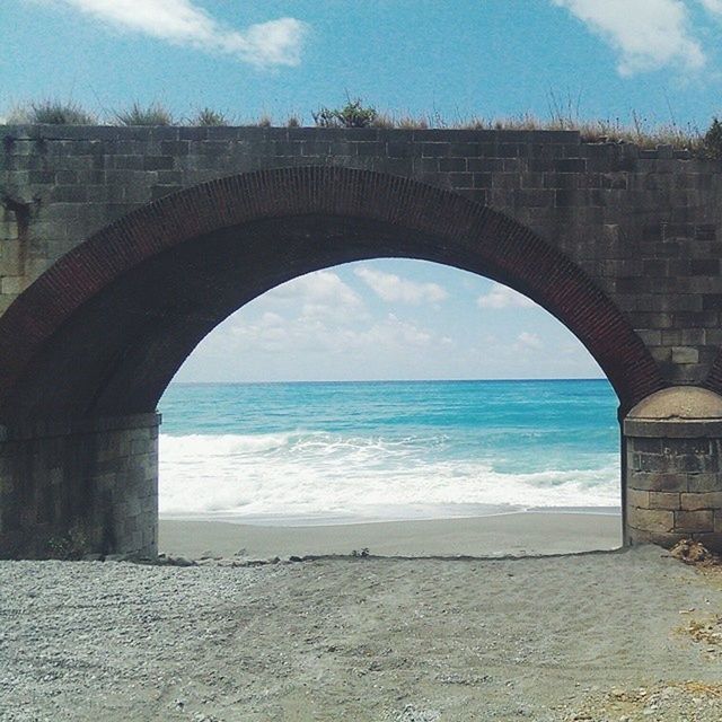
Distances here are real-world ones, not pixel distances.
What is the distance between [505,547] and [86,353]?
7971 mm

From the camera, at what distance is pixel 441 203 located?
912cm

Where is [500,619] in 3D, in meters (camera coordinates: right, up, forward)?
(1.09, -2.03, 6.61)

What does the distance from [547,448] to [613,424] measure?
14611 millimetres

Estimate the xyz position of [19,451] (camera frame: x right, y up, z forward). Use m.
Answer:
(-4.03, -1.07, 9.98)

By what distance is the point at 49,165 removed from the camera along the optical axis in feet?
30.7

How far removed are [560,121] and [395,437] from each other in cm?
3386

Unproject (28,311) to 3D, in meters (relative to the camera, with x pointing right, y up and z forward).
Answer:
(-3.64, 0.54, 9.27)

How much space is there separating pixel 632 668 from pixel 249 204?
600cm

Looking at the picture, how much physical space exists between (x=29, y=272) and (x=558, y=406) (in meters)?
58.9

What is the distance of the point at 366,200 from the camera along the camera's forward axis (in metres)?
9.18

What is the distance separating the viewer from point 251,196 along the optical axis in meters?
9.20

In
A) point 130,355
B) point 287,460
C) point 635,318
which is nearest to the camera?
point 635,318

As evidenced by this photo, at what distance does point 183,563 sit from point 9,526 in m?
2.07

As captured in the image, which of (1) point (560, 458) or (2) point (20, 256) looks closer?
(2) point (20, 256)

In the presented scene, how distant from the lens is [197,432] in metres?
49.7

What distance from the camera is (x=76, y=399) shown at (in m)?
11.1

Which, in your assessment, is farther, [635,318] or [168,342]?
[168,342]

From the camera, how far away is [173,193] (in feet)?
30.2

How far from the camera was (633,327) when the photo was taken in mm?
9000

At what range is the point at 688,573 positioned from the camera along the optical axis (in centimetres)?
789

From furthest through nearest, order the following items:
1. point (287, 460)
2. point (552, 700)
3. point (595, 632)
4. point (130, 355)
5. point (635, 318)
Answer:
point (287, 460) > point (130, 355) > point (635, 318) > point (595, 632) > point (552, 700)

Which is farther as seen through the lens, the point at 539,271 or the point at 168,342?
the point at 168,342
